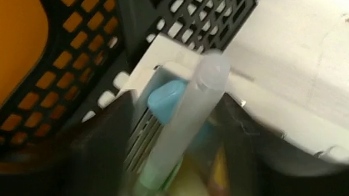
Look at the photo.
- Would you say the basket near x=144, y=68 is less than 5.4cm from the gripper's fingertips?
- yep
